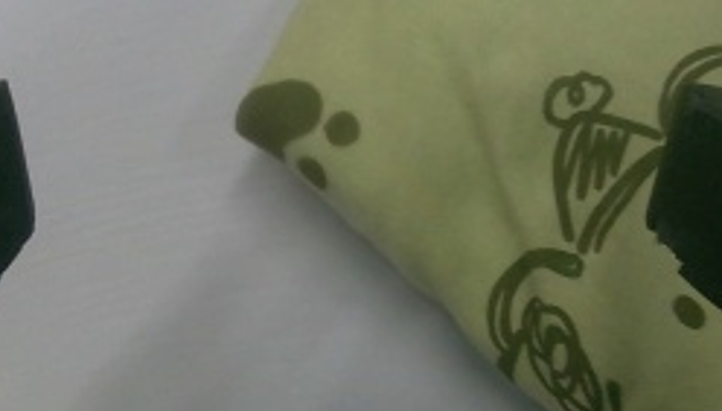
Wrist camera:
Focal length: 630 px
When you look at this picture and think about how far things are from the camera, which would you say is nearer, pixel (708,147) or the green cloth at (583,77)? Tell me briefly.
Closer: pixel (708,147)
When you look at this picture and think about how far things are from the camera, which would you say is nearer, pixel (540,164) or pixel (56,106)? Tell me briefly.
Closer: pixel (540,164)
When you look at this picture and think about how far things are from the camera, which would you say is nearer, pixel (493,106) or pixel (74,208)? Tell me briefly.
Closer: pixel (493,106)
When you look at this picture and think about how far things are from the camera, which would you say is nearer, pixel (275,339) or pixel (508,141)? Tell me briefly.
Closer: pixel (508,141)
